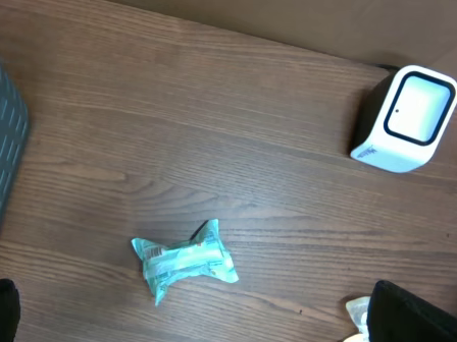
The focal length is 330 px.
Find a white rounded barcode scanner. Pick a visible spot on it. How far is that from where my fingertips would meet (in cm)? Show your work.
Where the fingertips would meet: pixel (186, 299), depth ≈ 9.5 cm
White rounded barcode scanner: pixel (408, 106), depth ≈ 42.4 cm
Forward = object depth - fingertip depth = 42.4 - 9.5 = 32.9 cm
Right of the fingertips ≈ 28.4 cm
Down from the fingertips ≈ -13.2 cm
Distance = √(forward² + right² + down²) = √(32.9² + 28.4² + (-13.2)²) = 45.4 cm
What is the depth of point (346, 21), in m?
0.443
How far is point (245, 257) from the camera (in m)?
0.456
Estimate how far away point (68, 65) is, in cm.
47.9
